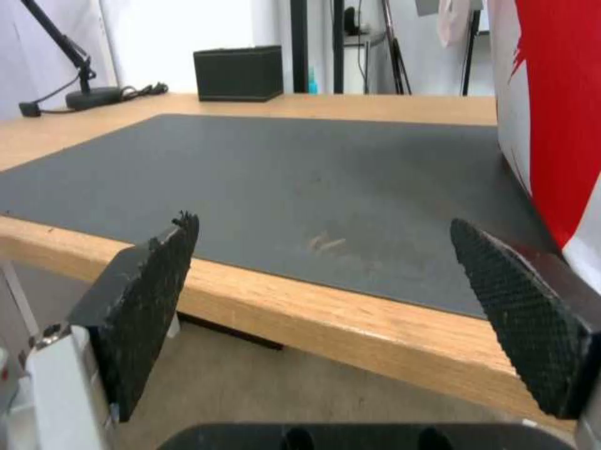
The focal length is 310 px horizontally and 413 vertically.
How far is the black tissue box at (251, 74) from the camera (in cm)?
81.3
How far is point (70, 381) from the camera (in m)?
0.06
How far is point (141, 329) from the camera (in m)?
0.09
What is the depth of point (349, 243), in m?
0.27
